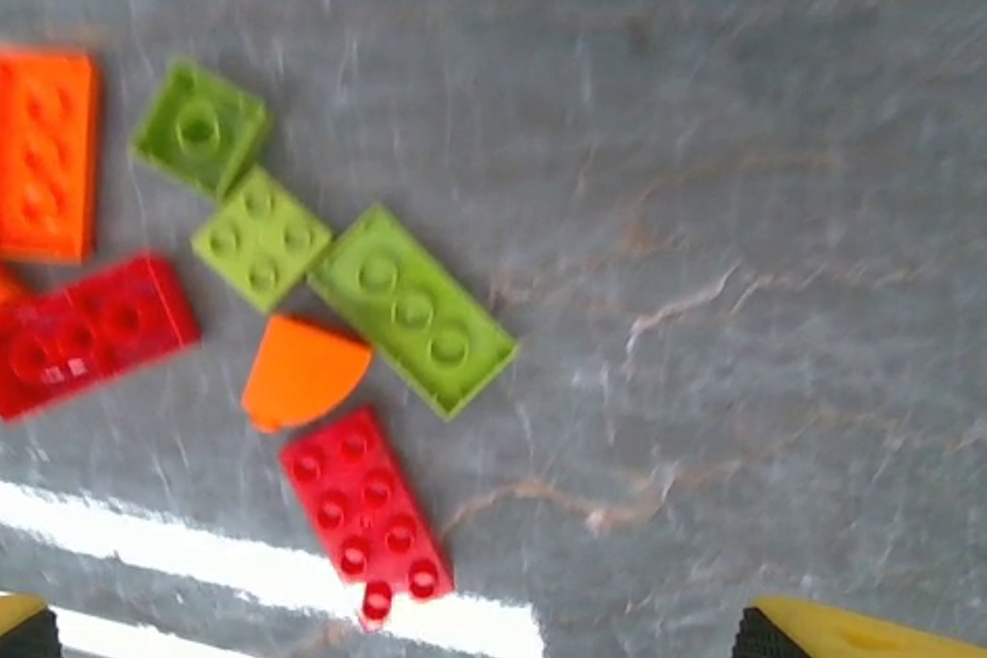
Question: vertically in the picture, does the red flat brick at pixel column 369, row 513 go down or up to reach the long lime brick at pixel column 411, row 309?
Answer: Up.

Question: Assess: does a 20 cm forward motion of the gripper leave the fingertips short of the long lime brick at pixel column 411, row 309? Return a boolean.
Answer: False

Question: Does a forward move of 30 cm leave the gripper's fingertips short of the red flat brick at pixel column 369, row 513? Return a boolean.
Answer: False

